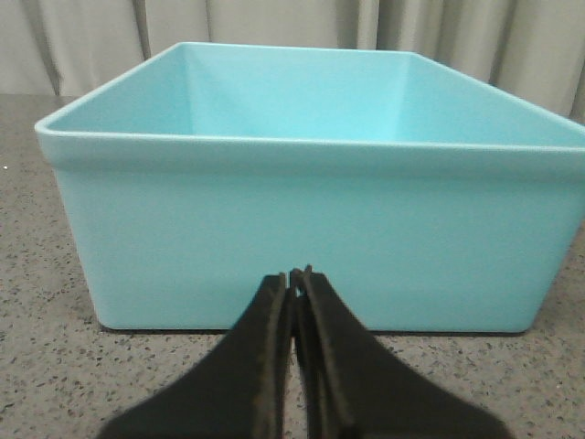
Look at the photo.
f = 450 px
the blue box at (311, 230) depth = 192 mm.
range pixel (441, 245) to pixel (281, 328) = 121 mm.
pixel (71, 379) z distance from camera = 193 mm.
